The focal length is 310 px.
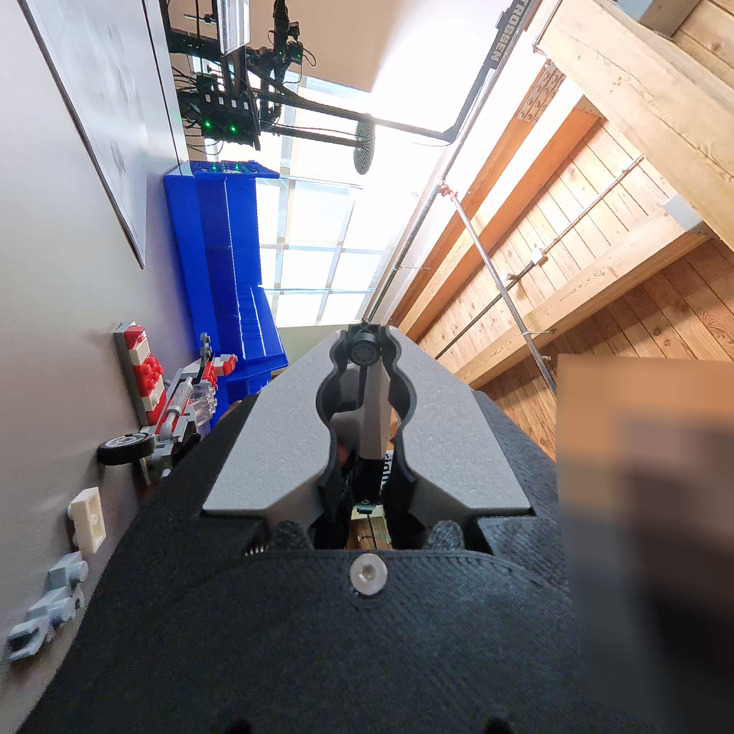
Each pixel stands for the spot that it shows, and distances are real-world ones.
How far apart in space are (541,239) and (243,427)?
11.167 ft

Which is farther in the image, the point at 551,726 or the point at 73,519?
the point at 73,519

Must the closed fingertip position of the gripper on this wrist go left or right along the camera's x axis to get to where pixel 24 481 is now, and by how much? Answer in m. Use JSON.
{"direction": "left", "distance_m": 0.078}

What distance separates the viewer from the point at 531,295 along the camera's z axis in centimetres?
297.2

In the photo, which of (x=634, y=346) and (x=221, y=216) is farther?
(x=634, y=346)

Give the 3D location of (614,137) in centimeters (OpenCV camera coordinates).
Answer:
(178.3, -165.1, 221.5)

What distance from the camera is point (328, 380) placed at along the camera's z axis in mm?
101

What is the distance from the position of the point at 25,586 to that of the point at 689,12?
3384mm

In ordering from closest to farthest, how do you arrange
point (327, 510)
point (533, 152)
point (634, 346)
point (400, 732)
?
point (400, 732) < point (327, 510) < point (634, 346) < point (533, 152)

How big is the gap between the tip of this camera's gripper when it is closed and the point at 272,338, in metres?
0.32

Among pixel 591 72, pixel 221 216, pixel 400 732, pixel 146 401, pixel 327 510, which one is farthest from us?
pixel 591 72

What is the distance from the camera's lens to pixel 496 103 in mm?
2557

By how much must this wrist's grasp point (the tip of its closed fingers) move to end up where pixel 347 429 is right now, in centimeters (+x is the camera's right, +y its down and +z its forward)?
(-1.1, 5.1, 2.2)

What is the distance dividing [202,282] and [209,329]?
5.6 cm

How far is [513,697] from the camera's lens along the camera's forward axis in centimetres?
3.9

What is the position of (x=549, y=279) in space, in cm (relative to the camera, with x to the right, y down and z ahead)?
(165.2, -79.0, 278.6)

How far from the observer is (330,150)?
8.795ft

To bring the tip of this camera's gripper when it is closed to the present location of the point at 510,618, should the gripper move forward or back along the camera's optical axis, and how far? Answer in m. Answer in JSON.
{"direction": "back", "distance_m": 0.107}

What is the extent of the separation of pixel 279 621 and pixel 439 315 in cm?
450.9

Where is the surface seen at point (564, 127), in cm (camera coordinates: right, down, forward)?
(146.8, -177.7, 228.5)

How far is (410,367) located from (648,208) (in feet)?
9.65

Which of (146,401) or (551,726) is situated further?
(146,401)

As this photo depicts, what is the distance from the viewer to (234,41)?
3.367 feet

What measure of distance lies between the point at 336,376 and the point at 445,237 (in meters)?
4.02

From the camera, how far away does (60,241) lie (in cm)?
9.6

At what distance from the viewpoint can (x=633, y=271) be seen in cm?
198.0

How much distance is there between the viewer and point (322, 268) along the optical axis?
3.94 metres
